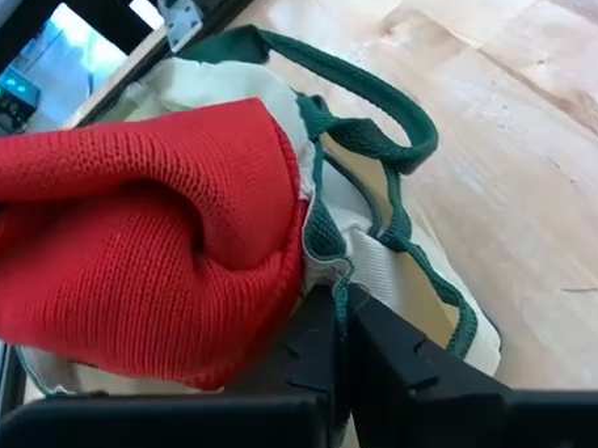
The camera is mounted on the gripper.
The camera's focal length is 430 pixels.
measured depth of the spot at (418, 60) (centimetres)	30.0
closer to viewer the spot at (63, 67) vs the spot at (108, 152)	spot at (108, 152)
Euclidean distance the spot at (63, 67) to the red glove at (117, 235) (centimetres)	458.3
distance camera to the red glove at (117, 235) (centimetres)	8.6
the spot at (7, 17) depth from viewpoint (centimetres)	71.3
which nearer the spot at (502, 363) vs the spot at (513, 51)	spot at (502, 363)
